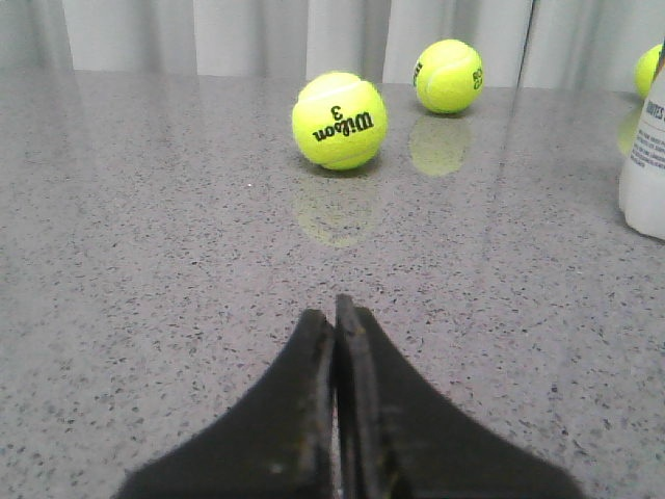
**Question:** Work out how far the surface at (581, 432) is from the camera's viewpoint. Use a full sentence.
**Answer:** The surface at (581, 432) appears at a camera distance of 179 millimetres.

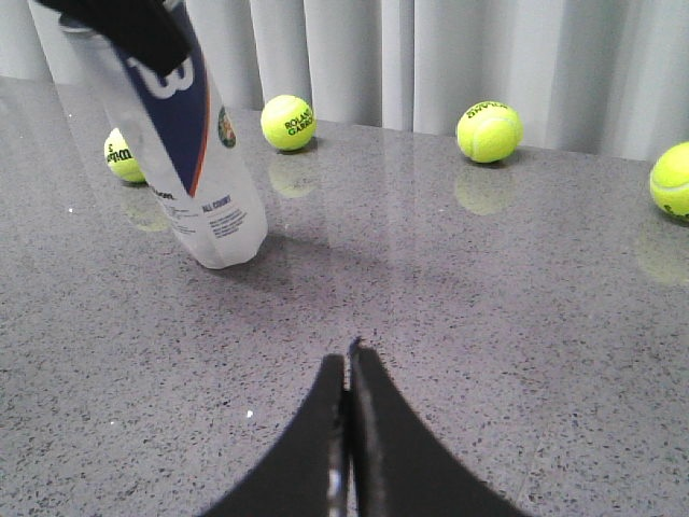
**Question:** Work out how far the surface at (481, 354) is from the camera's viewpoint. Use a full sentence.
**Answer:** The surface at (481, 354) appears at a camera distance of 339 millimetres.

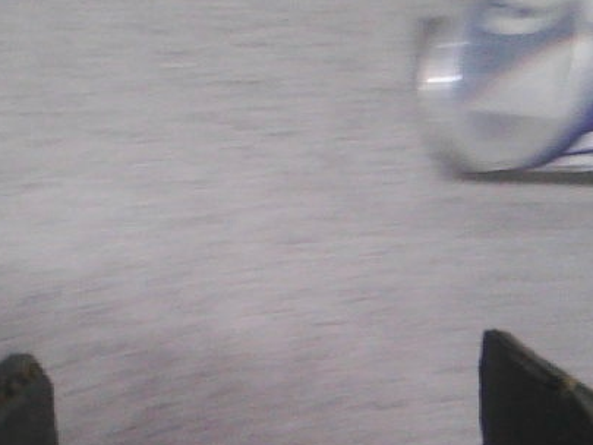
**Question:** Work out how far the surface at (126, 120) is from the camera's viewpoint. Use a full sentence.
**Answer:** The surface at (126, 120) appears at a camera distance of 226 millimetres.

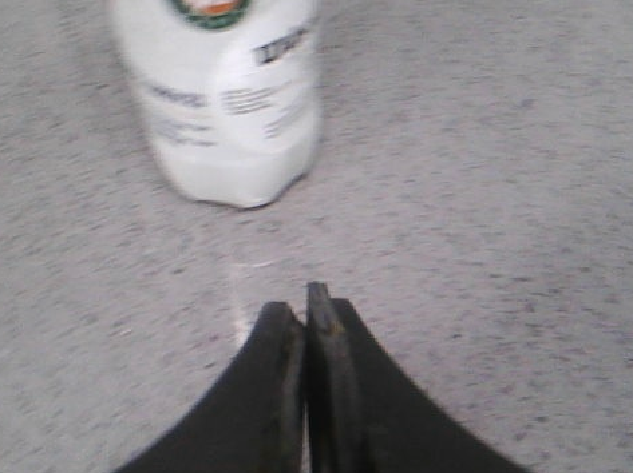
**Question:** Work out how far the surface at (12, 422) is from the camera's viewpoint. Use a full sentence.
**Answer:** The surface at (12, 422) appears at a camera distance of 238 millimetres.

